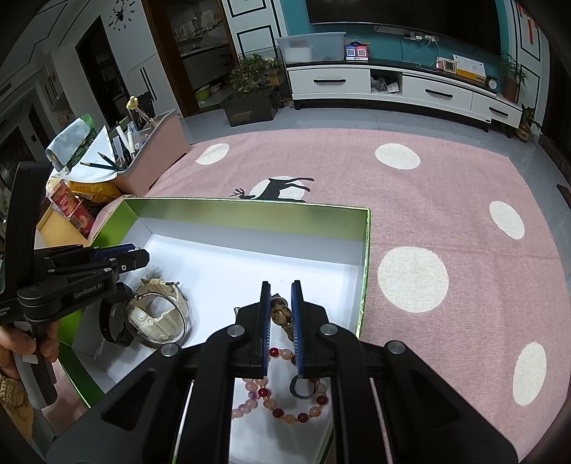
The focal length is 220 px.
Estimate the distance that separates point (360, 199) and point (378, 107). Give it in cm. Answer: 156.6 centimeters
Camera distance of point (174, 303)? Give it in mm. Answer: 168 millimeters
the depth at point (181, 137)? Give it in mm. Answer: 404 millimeters
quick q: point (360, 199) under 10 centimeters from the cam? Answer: No
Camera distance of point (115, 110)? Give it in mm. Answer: 2481 millimeters
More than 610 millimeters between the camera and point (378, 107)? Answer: Yes
